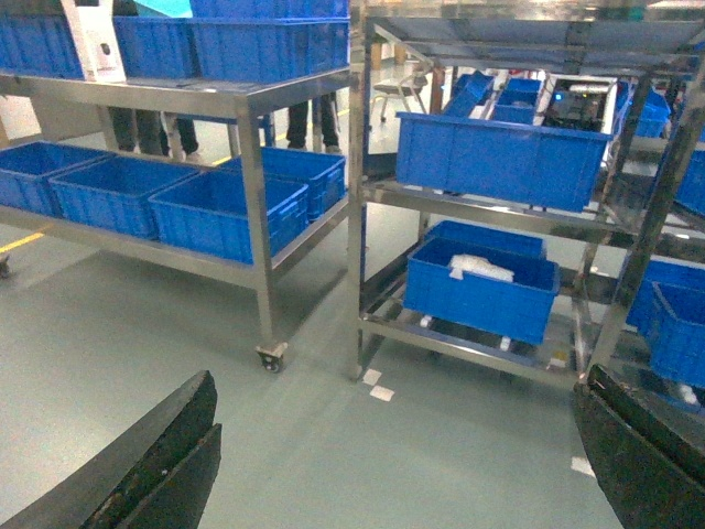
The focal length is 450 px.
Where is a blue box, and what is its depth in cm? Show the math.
Pixel: (540, 165)
Edges: (399, 150), (597, 173)
Size in pixels = √((597 - 399)² + (173 - 150)²) = 199 px
Actual size ≈ 45.2 cm
Distance = focal length · actual size / size in pixels = 450 · 45.2 / 199 = 102.2 cm
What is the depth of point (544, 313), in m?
1.210
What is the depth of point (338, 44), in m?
1.518
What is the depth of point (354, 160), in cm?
109.5
